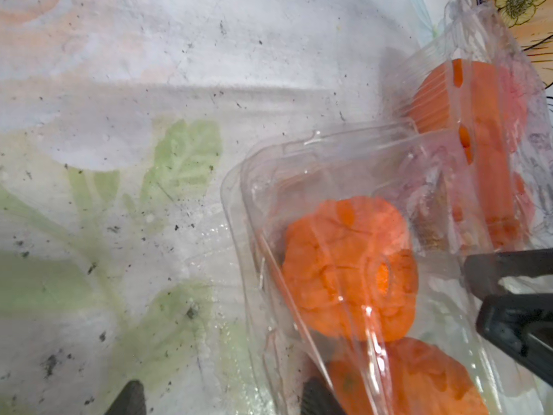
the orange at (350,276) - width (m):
0.056
